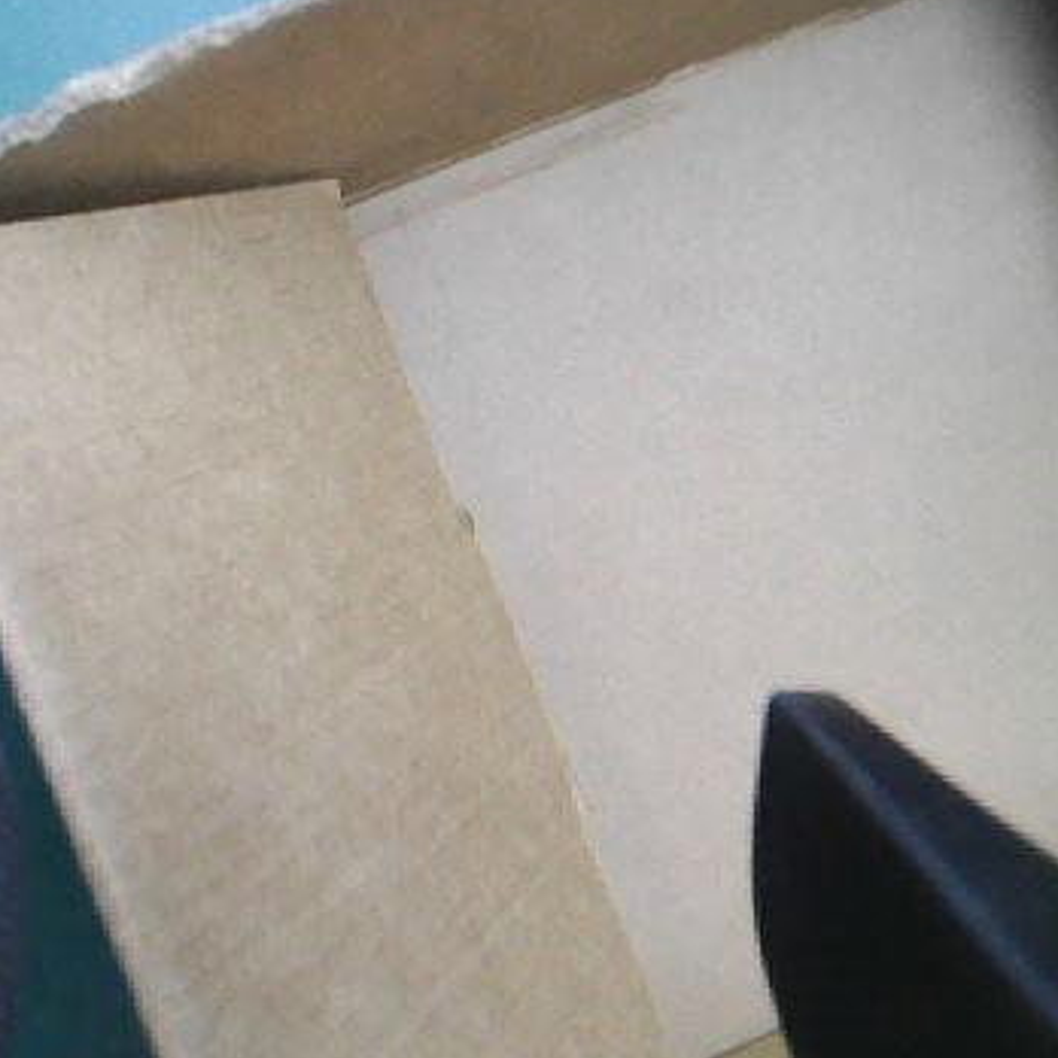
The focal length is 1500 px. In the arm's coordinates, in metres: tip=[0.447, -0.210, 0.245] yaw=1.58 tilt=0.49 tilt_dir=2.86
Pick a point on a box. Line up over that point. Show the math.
Box: at (658, 302)
Spot straight below the gripper: (251, 683)
Error right in the picture ≈ 0.080 m
Error up in the picture ≈ 0.072 m
Picture right, in the arm's axes = (cos(yaw), sin(yaw)) = (cos(1.58), sin(1.58)) = (-0.009, 1.000)
Picture up, in the arm's axes = (-sin(yaw), cos(yaw)) = (-1.000, -0.009)
Move = error right · picture right + error up · picture up = 0.080 · (-0.009, 1.000) + 0.072 · (-1.000, -0.009) = (-0.073, 0.079) m
Goal = tip + move = (0.447, -0.210) + (-0.073, 0.079) = (0.374, -0.131) m
Length of the move = √((-0.073)² + 0.079²) = 0.108 m
Lined up before moving (within 0.02 m)? 0.108 ≥ 0.02, so no
